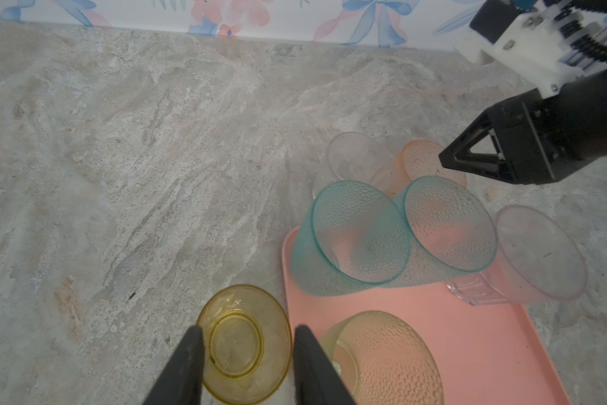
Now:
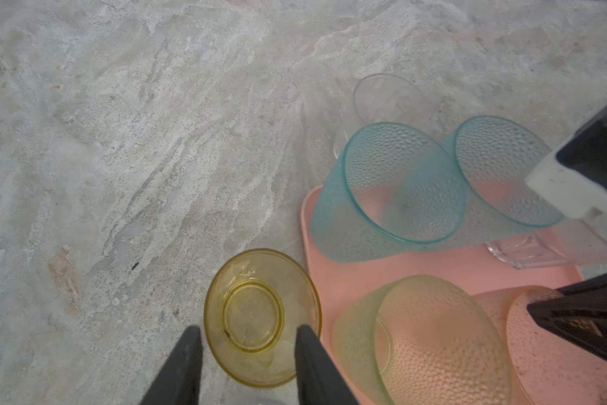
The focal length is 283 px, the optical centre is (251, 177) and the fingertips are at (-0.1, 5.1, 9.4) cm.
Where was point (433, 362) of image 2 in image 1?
[389, 388]
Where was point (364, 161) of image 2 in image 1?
[334, 209]
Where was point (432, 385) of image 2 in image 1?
out of view
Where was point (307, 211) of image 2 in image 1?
[287, 249]
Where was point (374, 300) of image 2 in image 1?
[335, 331]
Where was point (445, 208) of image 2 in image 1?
[396, 254]
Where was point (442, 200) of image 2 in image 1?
[394, 247]
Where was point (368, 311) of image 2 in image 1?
[329, 343]
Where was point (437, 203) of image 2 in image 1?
[391, 248]
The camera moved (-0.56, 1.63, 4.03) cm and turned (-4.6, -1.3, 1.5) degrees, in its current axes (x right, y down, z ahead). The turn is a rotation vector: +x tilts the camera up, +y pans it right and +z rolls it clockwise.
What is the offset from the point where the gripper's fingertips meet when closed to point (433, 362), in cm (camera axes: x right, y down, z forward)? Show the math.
In image 1: (389, 388)
Lens distortion: small
With the camera's turn undone = (389, 388) rotated by (4.6, 1.3, -1.5) degrees = (394, 353)
Shift in x = 394 - 433 = -39 px
Pixels from centre = 394 - 251 = 143 px
Depth = (focal length × move right - pixels from centre × move ahead) / shift = (283 × (-0.56) - 143 × 4.03) / (-39) = (-158.48 - 576.29) / (-39) = -734.77 / (-39) = 18.8 cm
Right of the camera ≈ 12.1 cm
Down from the camera ≈ 11.5 cm
From the fingertips = (right, down, depth) - fingertips = (12.1, 11.5, 18.8) - (-0.1, 5.1, 9.4) = (12.2, 6.4, 9.4) cm
Would the fingertips close on that exact spot? no
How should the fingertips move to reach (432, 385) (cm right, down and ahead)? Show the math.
In image 1: out of view, so can't triangulate
Depth by eye ≈ 18.6 cm
Right of the camera ≈ 11.9 cm
Down from the camera ≈ 12.8 cm
From the fingertips = (right, down, depth) - fingertips = (11.9, 12.8, 18.6) - (-0.1, 5.1, 9.4) = (12.0, 7.7, 9.2) cm
Would the fingertips close on that exact spot? no
